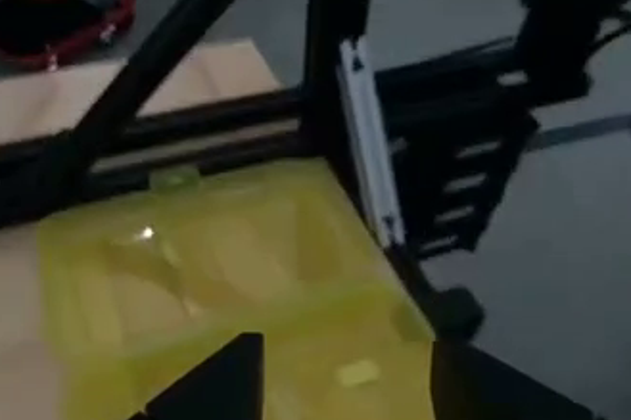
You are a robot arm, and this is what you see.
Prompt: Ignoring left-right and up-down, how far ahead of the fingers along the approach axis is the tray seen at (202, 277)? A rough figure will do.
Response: The tray seen at (202, 277): 0.30 meters.

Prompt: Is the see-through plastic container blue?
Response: No, the see-through plastic container is yellow.

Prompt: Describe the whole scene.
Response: The view is dim and a bit blurry, looking down past two dark gripper fingers at a see-through yellow plastic container on a pale wooden surface. Black bars cross behind it, with a silvery metal strip and a slotted black part on the right. A plain grey area fills the background, and something red and black shows in the top left corner.

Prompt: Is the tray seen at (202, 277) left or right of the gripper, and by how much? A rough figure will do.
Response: Looks like 0.08 meters left.

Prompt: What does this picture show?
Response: A see-through yellow plastic container sits on a light wooden surface beside a black frame, with two dark gripper fingers at the bottom edge.

